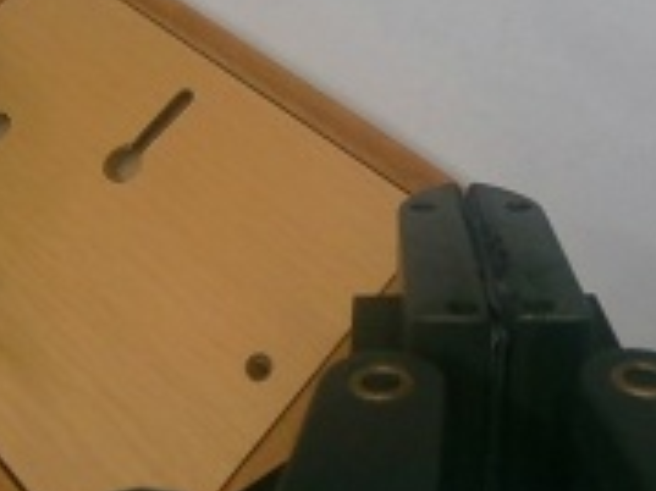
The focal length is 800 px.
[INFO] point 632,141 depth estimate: 0.192 m.
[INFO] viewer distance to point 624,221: 0.185 m.
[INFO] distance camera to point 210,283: 0.208 m.
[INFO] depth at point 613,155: 0.192 m.
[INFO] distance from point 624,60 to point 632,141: 0.024 m.
